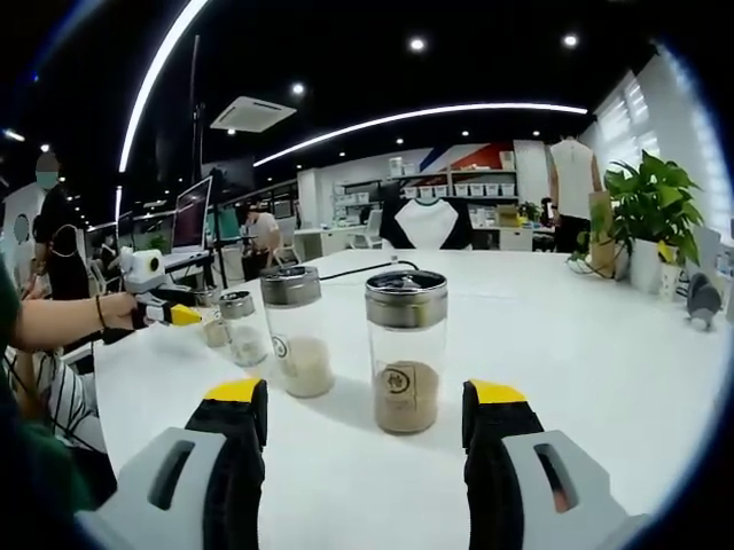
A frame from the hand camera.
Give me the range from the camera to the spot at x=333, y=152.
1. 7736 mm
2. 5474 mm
2
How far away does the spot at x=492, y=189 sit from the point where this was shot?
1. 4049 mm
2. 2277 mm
1
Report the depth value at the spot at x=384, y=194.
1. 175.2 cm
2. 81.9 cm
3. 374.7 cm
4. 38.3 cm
3
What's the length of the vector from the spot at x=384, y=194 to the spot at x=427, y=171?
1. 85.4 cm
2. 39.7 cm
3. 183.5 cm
3
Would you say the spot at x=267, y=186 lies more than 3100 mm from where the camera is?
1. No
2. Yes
2
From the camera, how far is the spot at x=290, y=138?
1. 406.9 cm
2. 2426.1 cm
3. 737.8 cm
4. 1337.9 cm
1
